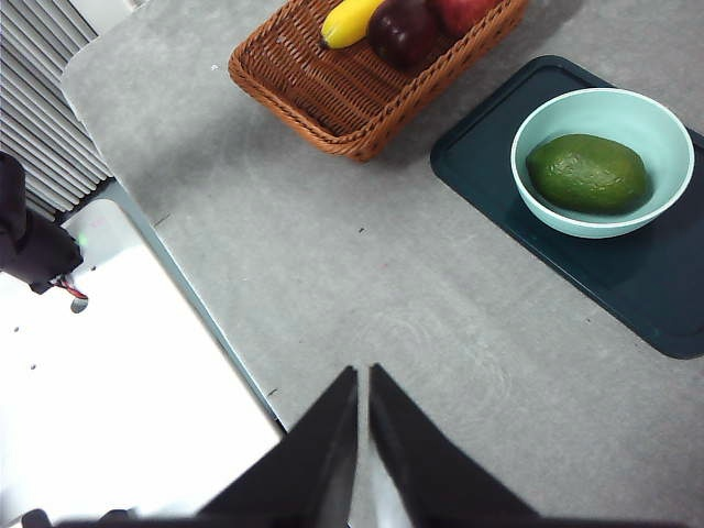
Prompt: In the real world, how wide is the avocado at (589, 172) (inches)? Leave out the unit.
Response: 2.2

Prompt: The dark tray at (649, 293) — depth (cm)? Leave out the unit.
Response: 36.2

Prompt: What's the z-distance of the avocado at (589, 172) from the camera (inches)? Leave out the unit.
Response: 14.1

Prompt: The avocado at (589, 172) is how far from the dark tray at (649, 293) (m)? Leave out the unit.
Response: 0.099

